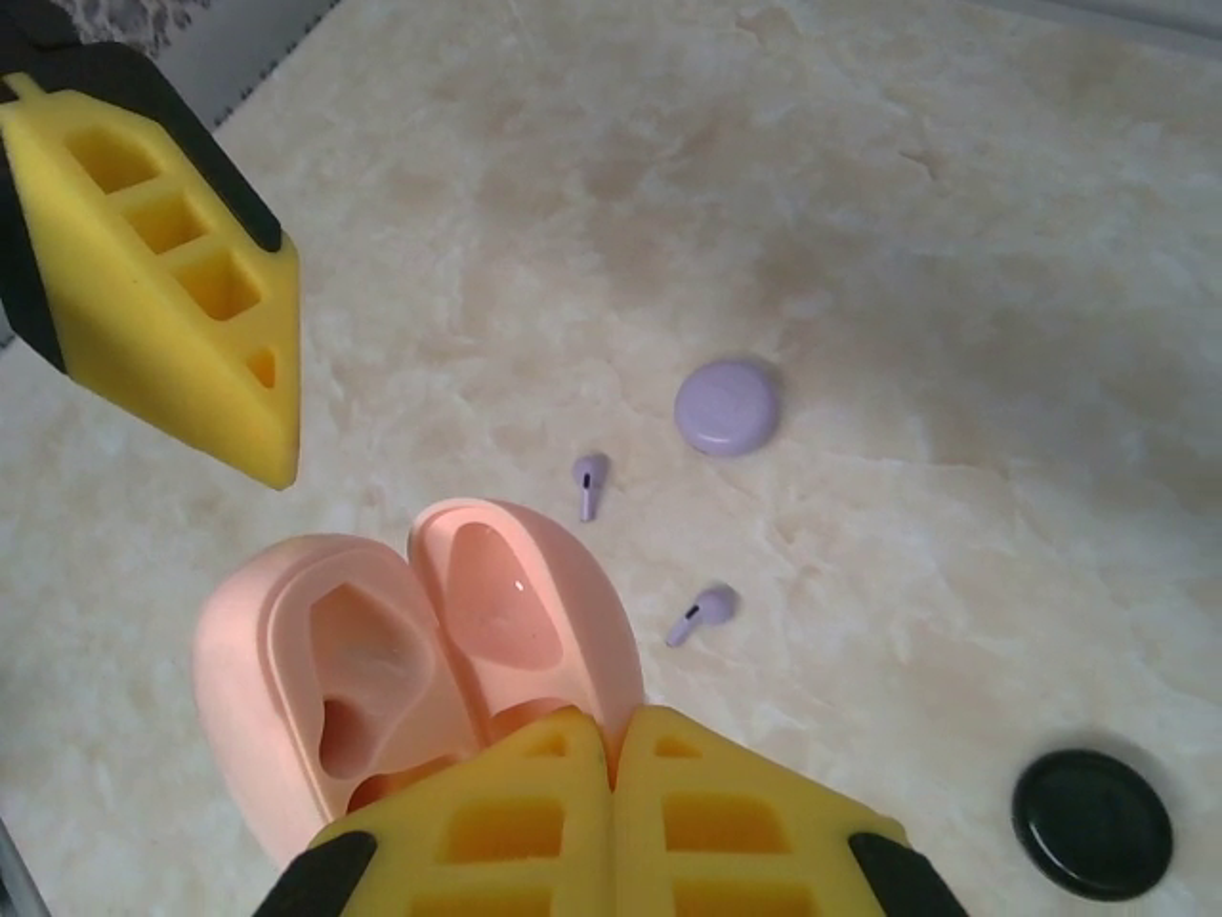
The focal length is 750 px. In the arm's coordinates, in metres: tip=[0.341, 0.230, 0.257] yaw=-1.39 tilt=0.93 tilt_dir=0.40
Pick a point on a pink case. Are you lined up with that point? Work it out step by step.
Pink case: pixel (411, 660)
Spot straight below the gripper: (784, 800)
Offset right in the picture ≈ -0.020 m
Offset up in the picture ≈ 0.009 m
Picture right, in the arm's axes = (cos(yaw), sin(yaw)) = (cos(-1.39), sin(-1.39)) = (0.180, -0.984)
Picture up, in the arm's axes = (-sin(yaw), cos(yaw)) = (0.984, 0.180)
Move = offset right · picture right + offset up · picture up = -0.020 · (0.180, -0.984) + 0.009 · (0.984, 0.180) = (0.005, 0.021) m
New position = tip + move = (0.341, 0.230) + (0.005, 0.021) = (0.346, 0.251) m
Distance to move = √(0.005² + 0.021²) = 0.022 m
Lined up (within 0.02 m)? 0.022 ≥ 0.02, so no
